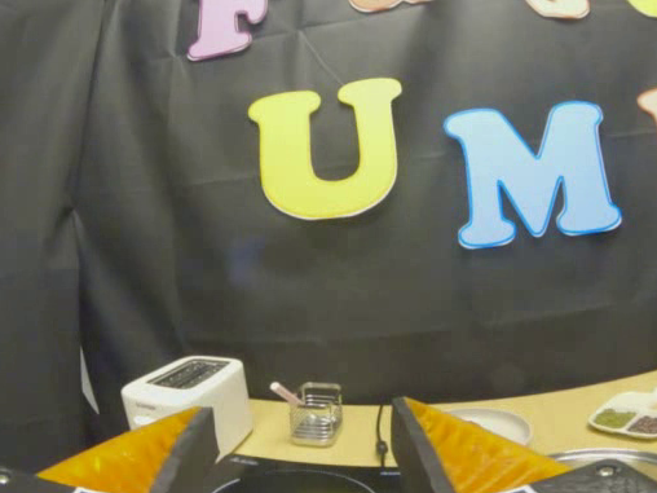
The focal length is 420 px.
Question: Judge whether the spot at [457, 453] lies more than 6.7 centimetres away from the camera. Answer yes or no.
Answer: Yes.

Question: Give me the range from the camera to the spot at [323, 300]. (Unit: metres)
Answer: About 0.884 metres.

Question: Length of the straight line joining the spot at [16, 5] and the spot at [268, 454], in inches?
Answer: About 56.4 inches.

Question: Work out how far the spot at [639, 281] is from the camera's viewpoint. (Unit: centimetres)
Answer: About 72.5 centimetres.

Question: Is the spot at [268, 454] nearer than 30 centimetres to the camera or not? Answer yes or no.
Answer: No.

